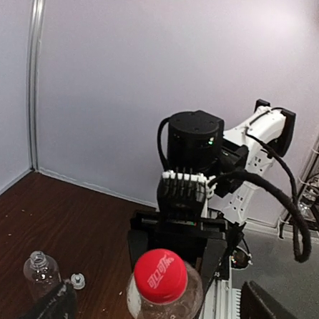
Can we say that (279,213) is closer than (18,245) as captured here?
No

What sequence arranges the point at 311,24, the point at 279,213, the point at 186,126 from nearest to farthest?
the point at 186,126 < the point at 311,24 < the point at 279,213

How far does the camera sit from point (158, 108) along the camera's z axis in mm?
754

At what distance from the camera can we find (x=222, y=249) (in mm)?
204

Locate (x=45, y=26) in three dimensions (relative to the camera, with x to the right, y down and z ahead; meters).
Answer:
(-0.401, -0.477, 0.705)

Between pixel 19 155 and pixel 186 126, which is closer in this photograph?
pixel 186 126

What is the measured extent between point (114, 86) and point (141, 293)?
71.3cm

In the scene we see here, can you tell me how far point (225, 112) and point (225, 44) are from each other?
20.5cm

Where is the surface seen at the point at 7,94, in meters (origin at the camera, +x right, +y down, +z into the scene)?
(-0.512, -0.228, 0.690)

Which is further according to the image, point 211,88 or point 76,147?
point 76,147

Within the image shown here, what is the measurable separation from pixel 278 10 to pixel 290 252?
768 mm

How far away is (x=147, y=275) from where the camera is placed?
0.119 metres

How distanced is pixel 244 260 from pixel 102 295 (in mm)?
422

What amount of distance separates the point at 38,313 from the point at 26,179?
894 millimetres

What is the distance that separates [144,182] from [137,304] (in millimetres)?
713

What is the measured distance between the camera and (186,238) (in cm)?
21.9

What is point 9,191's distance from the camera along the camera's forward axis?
741 mm

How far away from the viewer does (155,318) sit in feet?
0.452

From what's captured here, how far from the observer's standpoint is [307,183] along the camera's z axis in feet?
2.332

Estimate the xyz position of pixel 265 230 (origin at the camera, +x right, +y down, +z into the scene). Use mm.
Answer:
(388, 255, 794)

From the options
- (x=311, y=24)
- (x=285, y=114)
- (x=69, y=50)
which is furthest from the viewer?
(x=69, y=50)

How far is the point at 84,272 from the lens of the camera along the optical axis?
530 millimetres

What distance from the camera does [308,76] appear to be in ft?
1.970
